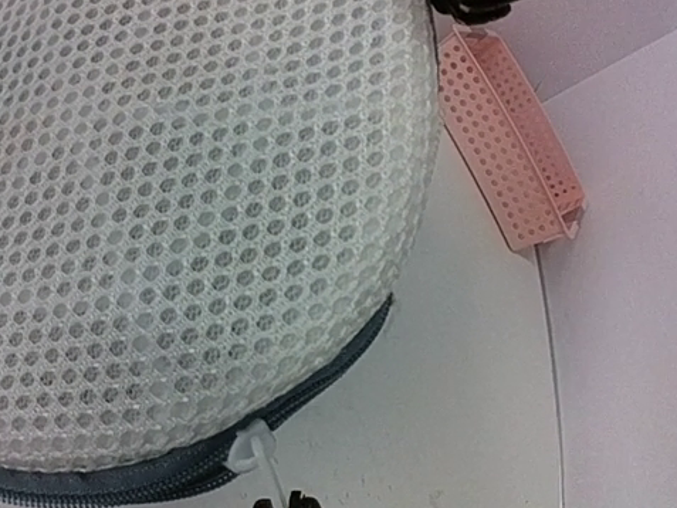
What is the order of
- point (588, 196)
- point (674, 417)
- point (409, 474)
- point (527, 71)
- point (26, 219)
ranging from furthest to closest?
point (527, 71), point (588, 196), point (674, 417), point (409, 474), point (26, 219)

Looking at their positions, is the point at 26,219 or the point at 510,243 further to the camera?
the point at 510,243

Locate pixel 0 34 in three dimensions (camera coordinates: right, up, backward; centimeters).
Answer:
(-8.0, 5.5, -9.0)

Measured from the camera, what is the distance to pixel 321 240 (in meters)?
0.09

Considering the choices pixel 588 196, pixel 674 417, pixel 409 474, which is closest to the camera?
pixel 409 474

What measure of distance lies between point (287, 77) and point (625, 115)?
2.578 feet

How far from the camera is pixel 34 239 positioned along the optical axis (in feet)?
0.28

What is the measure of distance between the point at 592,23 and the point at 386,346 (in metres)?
0.65

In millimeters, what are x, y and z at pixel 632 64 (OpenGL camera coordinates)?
(509, 324, -696)

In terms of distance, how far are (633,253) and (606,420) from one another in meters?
0.23

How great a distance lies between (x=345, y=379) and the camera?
0.33 m

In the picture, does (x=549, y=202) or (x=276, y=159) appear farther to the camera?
(x=549, y=202)

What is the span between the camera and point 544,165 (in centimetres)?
71.9

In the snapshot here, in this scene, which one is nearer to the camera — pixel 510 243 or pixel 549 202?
pixel 549 202

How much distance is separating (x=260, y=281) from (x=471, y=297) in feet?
1.44

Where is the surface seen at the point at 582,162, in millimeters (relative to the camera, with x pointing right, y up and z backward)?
(400, 150, -724)

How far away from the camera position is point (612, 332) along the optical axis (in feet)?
1.97

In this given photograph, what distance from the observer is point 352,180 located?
0.298 feet

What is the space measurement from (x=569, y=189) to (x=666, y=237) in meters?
0.17

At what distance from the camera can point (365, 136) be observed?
91 millimetres

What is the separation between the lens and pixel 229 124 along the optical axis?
0.301 feet

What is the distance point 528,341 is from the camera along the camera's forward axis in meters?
0.56
